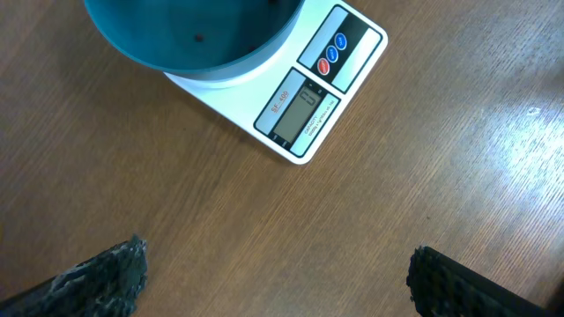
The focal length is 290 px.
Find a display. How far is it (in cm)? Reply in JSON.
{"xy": [302, 106], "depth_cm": 26.9}
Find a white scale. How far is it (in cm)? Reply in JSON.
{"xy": [285, 101], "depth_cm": 26.8}
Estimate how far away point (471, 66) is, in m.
0.277
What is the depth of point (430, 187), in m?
0.272
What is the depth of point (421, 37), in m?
0.283
